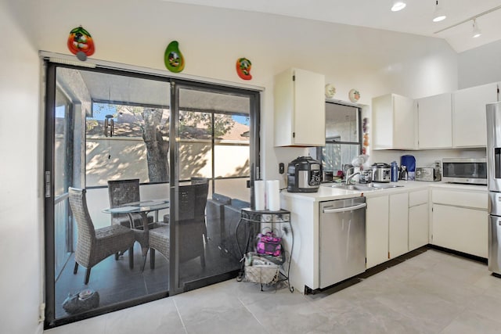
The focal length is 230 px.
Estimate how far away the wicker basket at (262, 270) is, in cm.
224.0
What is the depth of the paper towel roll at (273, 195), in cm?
235.4
